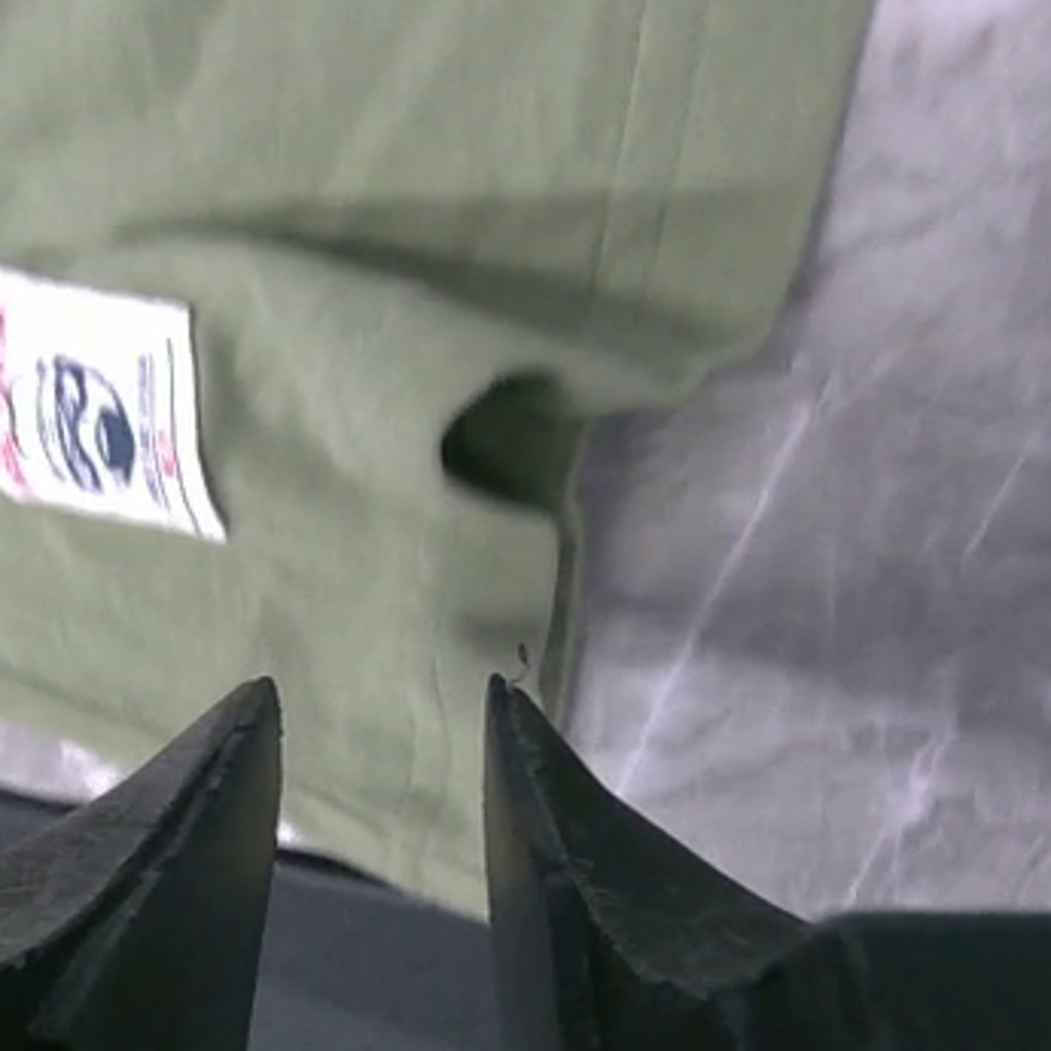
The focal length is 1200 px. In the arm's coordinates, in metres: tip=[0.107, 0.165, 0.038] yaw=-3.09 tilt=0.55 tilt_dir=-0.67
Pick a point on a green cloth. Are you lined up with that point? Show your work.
Green cloth: pixel (461, 120)
Going straight down, the gripper lands at: (465, 604)
Offset right in the image: about -0.002 m
Offset up in the image: about 0.066 m
Image right, in the arm's axes = (cos(yaw), sin(yaw)) = (cos(-3.09), sin(-3.09)) = (-0.999, -0.052)
Image up, in the arm's axes = (-sin(yaw), cos(yaw)) = (0.052, -0.999)
Move = offset right * image right + offset up * image up = -0.002 * (-0.999, -0.052) + 0.066 * (0.052, -0.999) = (0.005, -0.066) m
New position = tip + move = (0.107, 0.165) + (0.005, -0.066) = (0.112, 0.099) m
Length of the move = sqrt(0.005^2 + (-0.066)^2) = 0.066 m
Lined up (within 0.02 m)? 0.066 >= 0.02, so no
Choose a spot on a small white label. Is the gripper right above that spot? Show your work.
Small white label: pixel (74, 379)
Going straight down, the gripper lands at: (465, 604)
Offset right in the image: about -0.058 m
Offset up in the image: about 0.028 m
Image right, in the arm's axes = (cos(yaw), sin(yaw)) = (cos(-3.09), sin(-3.09)) = (-0.999, -0.052)
Image up, in the arm's axes = (-sin(yaw), cos(yaw)) = (0.052, -0.999)
Move = offset right * image right + offset up * image up = -0.058 * (-0.999, -0.052) + 0.028 * (0.052, -0.999) = (0.059, -0.025) m
New position = tip + move = (0.107, 0.165) + (0.059, -0.025) = (0.166, 0.140) m
Length of the move = sqrt(0.059^2 + (-0.025)^2) = 0.064 m
Lined up (within 0.02 m)? 0.064 >= 0.02, so no
